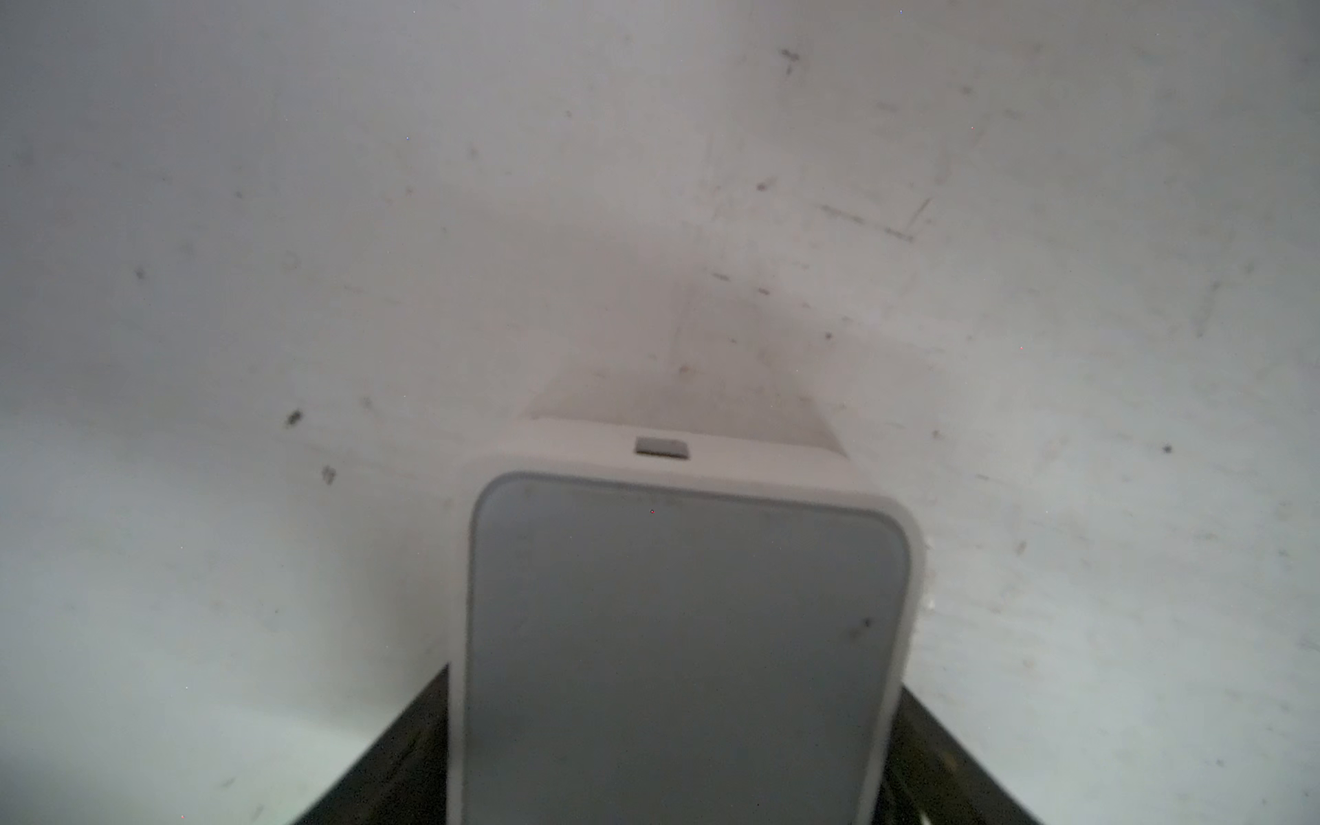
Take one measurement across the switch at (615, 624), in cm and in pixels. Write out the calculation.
Physical span ≈ 6.8 cm
Opposite edges: (450, 620), (912, 633)
Apparent span = √((912 − 450)² + (633 − 620)²) = 462 px
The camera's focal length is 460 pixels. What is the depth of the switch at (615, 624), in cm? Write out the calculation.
Distance from the camera = focal length × physical span ÷ apparent span = 460 × 6.8 ÷ 462 = 6.8 cm
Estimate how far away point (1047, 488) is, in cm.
8.5
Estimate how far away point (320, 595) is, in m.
0.092
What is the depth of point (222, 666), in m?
0.095
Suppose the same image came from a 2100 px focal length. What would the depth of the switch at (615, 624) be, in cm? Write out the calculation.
Distance from the camera = focal length × physical span ÷ apparent span = 2100 × 6.8 ÷ 462 = 30.9 cm
